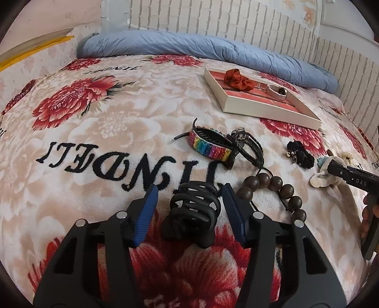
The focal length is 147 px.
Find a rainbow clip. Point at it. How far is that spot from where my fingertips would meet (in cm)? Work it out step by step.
Where the fingertips would meet: pixel (189, 189), depth ≈ 13.1 cm
Rainbow clip: pixel (209, 145), depth ≈ 17.4 cm
Ahead = object depth - fingertip depth = 17.4 - 13.1 = 4.3 cm
Right of the fingertips ≈ 2.5 cm
Down from the fingertips ≈ -4.1 cm
Distance = sqrt(ahead^2 + right^2 + down^2) = sqrt(4.3^2 + 2.5^2 + (-4.1)^2) = 6.4 cm
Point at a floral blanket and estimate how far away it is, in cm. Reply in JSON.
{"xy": [94, 132], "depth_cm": 18.8}
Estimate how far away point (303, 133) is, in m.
0.284
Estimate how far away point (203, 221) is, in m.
0.083
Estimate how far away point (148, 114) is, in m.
0.234
